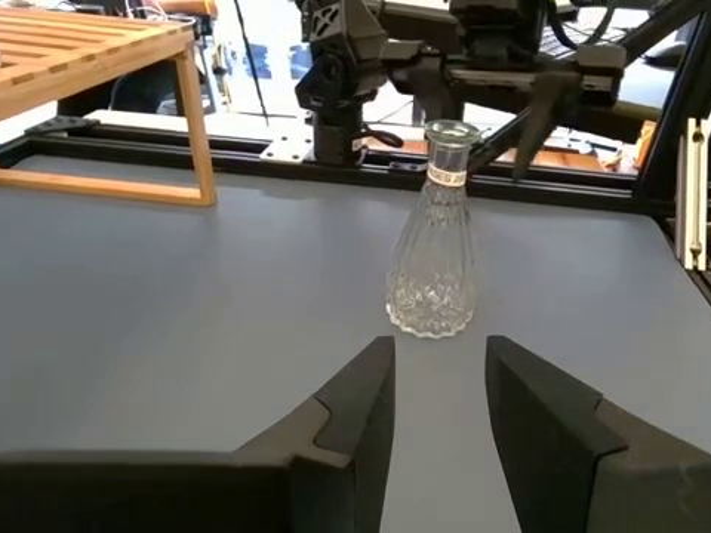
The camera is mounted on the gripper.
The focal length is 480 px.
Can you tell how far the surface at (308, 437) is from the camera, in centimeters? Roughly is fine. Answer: Around 6cm
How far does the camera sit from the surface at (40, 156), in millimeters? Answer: Around 595mm
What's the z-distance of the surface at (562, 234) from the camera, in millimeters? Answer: Around 474mm
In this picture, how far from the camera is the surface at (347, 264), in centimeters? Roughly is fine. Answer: Around 42cm
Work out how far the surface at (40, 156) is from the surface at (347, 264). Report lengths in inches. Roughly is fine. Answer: Around 17in
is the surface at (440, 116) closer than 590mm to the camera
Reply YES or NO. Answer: YES
